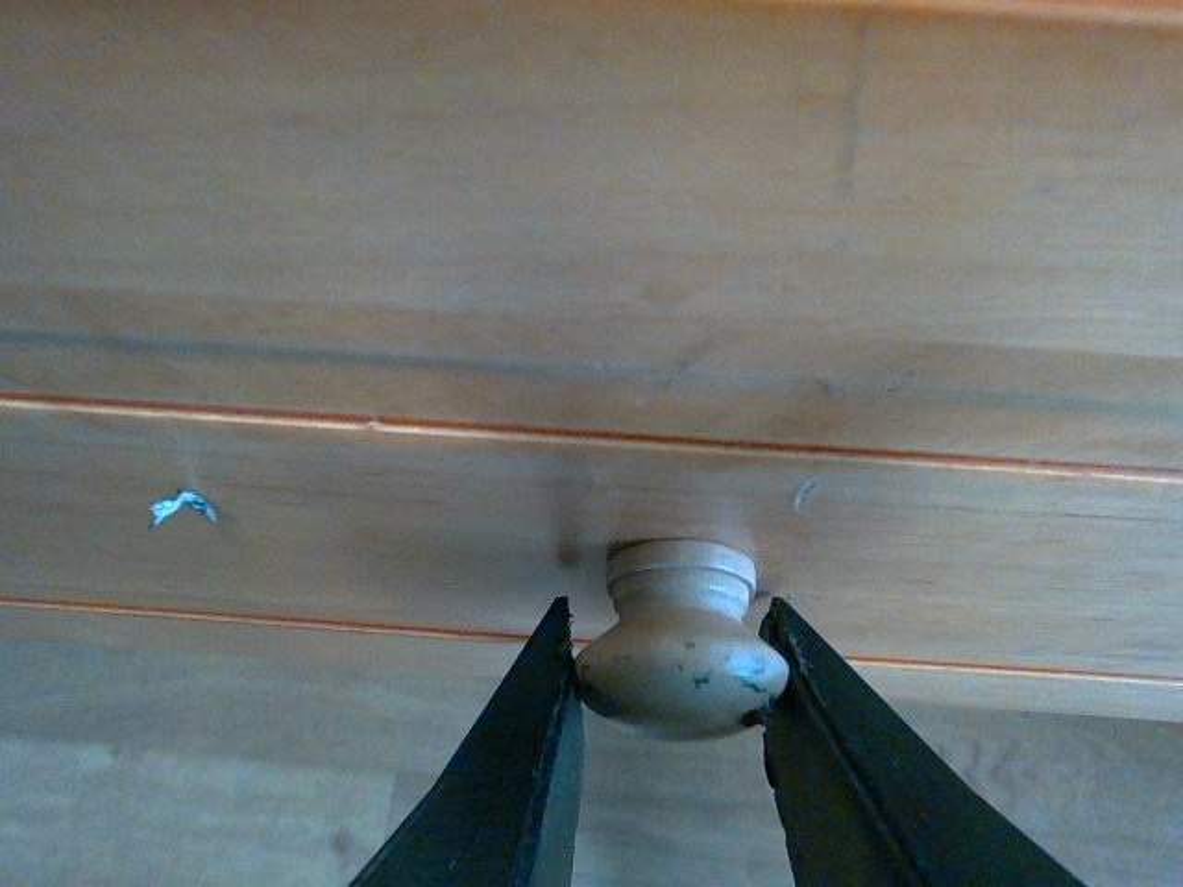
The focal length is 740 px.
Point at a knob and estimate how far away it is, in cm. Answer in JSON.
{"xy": [679, 658], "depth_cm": 7.8}
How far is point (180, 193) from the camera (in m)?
0.049
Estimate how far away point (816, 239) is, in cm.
5.0
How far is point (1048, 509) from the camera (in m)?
0.072
